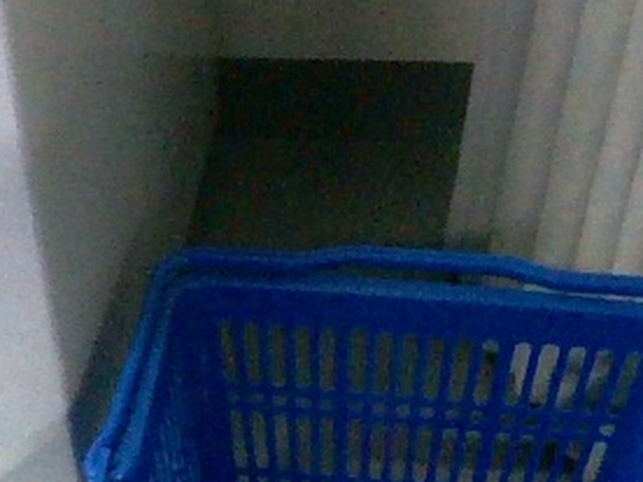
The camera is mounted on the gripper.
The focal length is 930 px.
The blue basket located at column 252, row 383 lies at roughly 593 mm from the camera.
Of point column 513, row 52 and point column 17, row 140, nearest the camera position is point column 17, row 140.
From where the picture was taken, point column 22, row 12 is about 379 mm away.
Point column 506, row 185 is at a depth of 775 mm.
Between point column 397, row 436 and point column 304, row 327, the one closer to the camera is point column 304, row 327.
The Euclidean distance from point column 513, row 52 to the blue basket located at column 252, row 383 measures 334 mm.
